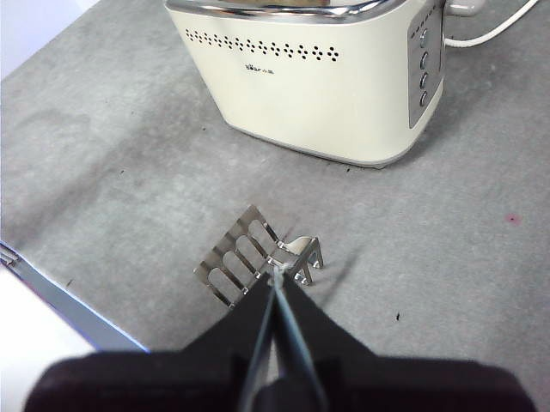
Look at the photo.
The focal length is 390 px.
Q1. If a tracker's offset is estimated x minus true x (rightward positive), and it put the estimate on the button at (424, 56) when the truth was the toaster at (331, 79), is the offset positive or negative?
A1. positive

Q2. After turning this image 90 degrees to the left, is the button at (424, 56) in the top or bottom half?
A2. top

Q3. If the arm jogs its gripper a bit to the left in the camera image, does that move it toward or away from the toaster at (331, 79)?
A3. away from

